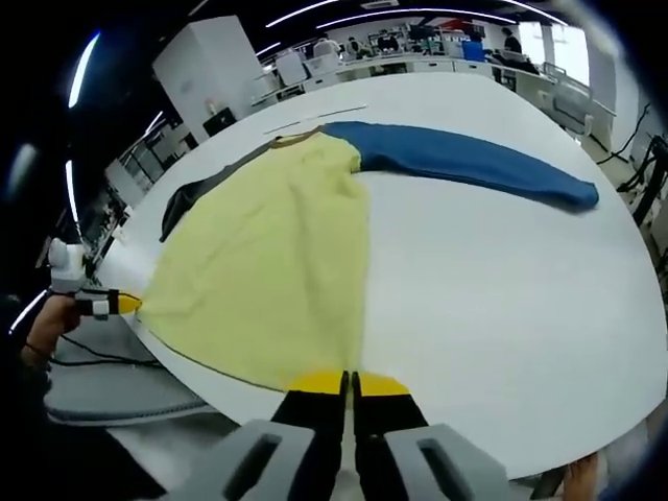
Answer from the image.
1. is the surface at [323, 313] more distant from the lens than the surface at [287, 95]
no
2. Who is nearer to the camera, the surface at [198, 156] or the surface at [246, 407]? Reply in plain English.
It's the surface at [246, 407].
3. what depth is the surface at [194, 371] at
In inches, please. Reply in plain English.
6.3 inches.
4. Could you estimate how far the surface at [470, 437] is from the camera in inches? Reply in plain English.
Estimated at 3.2 inches.
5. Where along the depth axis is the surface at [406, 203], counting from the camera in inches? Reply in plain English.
That's 7.3 inches.
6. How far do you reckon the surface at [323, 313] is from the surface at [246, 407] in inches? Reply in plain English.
It's about 3.8 inches.
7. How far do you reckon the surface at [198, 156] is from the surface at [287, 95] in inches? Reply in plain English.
It comes to 88.7 inches.
